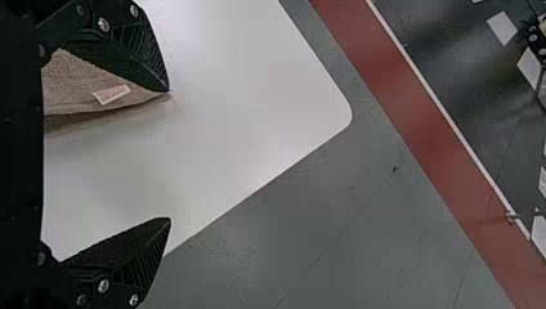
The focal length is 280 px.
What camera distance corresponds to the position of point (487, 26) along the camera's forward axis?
477.7 centimetres

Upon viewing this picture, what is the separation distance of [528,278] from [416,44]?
2.275 metres

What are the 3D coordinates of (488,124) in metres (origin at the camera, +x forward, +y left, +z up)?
(3.042, -2.323, 0.319)

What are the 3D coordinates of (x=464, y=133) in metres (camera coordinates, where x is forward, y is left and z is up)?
(2.620, -1.766, 0.189)

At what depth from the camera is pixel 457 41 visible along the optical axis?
359.8cm

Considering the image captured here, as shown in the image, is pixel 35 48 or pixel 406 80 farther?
pixel 406 80

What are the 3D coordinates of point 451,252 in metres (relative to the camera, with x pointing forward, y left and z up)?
(1.809, -1.137, -0.651)

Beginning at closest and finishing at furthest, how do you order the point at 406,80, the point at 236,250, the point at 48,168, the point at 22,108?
the point at 22,108 < the point at 48,168 < the point at 236,250 < the point at 406,80

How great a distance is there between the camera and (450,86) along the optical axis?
113.22 inches

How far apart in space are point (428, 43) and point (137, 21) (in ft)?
11.602

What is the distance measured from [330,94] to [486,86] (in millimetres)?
4060

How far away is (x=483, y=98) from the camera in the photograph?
327.8cm

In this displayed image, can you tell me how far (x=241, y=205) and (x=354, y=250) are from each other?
0.639 metres

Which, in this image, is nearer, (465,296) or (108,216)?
(108,216)

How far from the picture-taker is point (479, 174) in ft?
8.075

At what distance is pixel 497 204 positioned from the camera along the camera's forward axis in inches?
95.69

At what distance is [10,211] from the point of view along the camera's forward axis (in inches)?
3.76

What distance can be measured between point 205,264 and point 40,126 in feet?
3.339

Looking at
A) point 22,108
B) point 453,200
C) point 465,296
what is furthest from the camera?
point 453,200

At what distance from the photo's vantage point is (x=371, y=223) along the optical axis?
60.27 inches

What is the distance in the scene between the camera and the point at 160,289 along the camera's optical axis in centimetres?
91.7

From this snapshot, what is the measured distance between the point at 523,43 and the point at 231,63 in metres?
7.922
